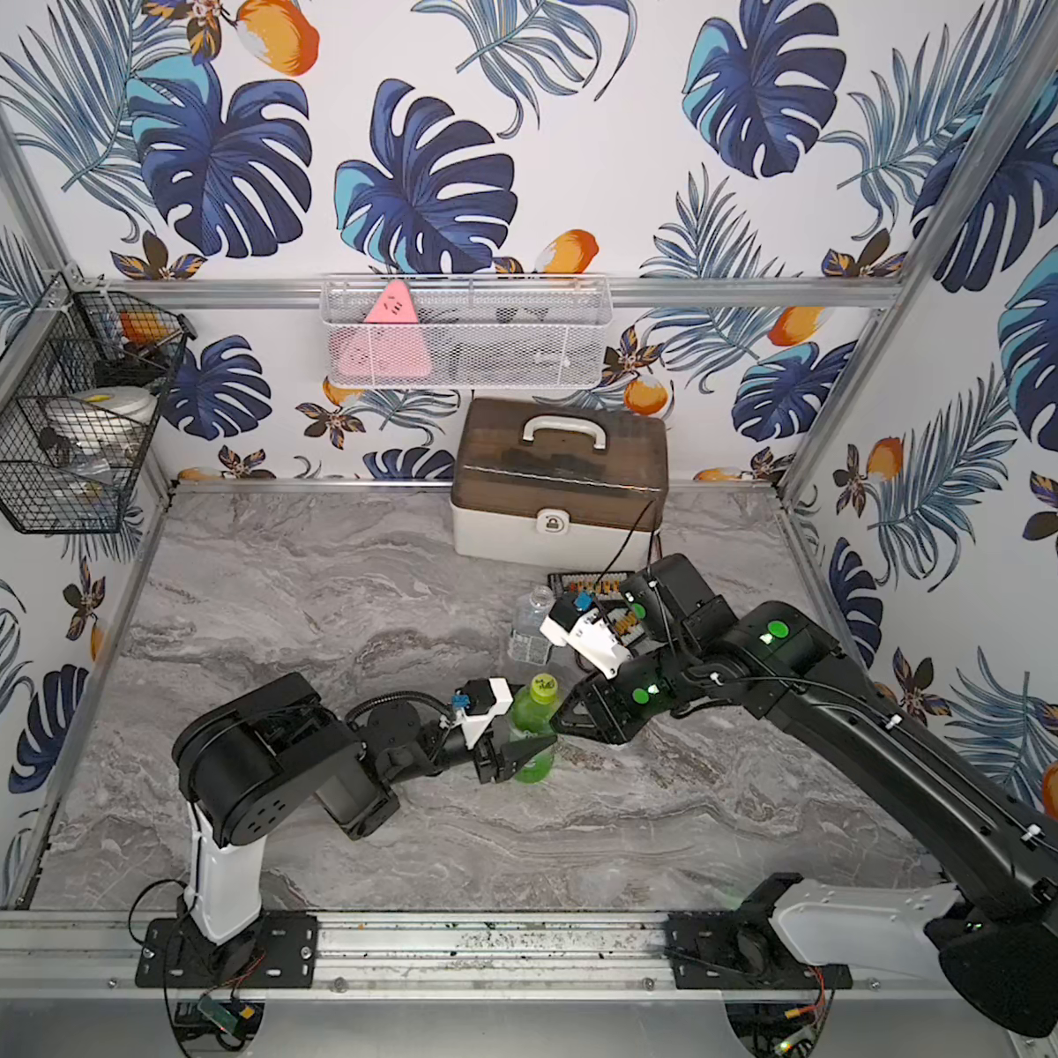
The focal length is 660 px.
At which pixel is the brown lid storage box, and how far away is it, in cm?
(532, 483), 96.8 cm
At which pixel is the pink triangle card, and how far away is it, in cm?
(391, 343), 92.0 cm
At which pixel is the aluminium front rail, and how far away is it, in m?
(495, 952), 0.772 m
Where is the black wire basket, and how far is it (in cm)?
(58, 436), 84.1 cm
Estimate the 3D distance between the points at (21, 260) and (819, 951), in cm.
121.2
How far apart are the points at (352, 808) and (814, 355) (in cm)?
98.4
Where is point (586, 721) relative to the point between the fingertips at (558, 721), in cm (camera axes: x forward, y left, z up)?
-1.1, -2.8, 0.3
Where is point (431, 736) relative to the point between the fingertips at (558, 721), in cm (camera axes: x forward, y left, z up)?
5.0, 13.8, -3.0
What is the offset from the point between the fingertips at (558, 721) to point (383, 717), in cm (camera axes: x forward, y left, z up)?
-0.7, 18.9, 0.6
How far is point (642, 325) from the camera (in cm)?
102.0
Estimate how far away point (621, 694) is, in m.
0.625
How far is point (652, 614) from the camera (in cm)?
58.4
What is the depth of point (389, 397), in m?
1.136
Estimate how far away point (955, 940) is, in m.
0.451
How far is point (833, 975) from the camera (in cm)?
74.6
